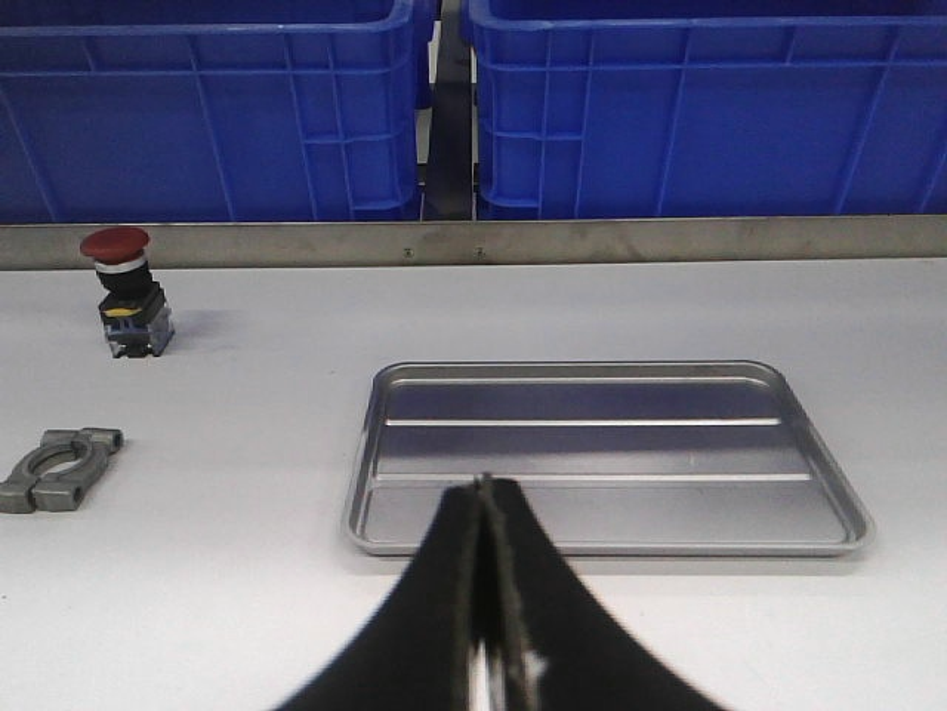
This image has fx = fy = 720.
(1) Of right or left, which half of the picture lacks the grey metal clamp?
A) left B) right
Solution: B) right
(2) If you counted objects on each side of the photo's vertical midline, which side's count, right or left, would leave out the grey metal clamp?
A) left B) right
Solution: B) right
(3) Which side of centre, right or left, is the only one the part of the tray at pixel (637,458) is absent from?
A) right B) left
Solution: B) left
